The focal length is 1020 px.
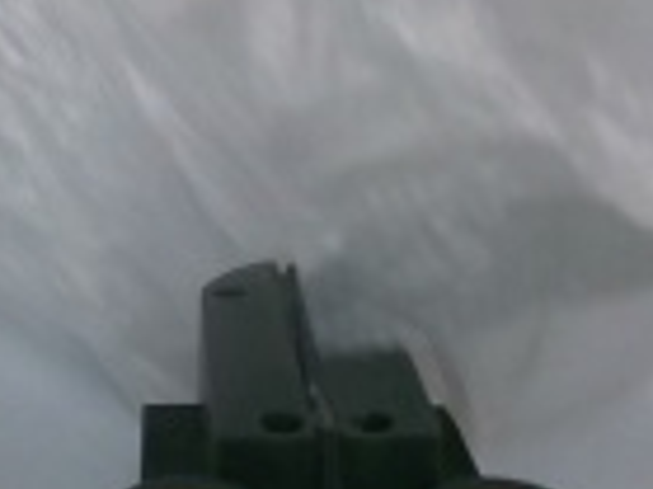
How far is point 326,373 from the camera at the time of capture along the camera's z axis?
88mm

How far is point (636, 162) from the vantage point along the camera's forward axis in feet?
0.38

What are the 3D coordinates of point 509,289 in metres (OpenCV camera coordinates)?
(0.020, 0.005, 0.120)

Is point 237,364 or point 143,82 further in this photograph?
point 143,82

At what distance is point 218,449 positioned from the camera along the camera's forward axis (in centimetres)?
7.7

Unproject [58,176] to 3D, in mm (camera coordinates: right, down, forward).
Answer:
(-33, -8, 122)

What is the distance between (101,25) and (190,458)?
60mm

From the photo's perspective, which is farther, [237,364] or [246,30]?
[246,30]

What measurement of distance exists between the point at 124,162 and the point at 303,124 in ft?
0.07

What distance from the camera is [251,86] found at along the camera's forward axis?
0.12 m

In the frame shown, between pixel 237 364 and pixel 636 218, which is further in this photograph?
pixel 636 218

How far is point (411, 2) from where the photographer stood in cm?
12.4

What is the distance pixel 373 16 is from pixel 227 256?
0.111 ft

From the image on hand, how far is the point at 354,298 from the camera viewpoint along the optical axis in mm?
125

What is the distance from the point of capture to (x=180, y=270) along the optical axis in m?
0.13

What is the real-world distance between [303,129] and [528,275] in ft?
0.10

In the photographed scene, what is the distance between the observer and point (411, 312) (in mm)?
124

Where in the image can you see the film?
(138, 25)
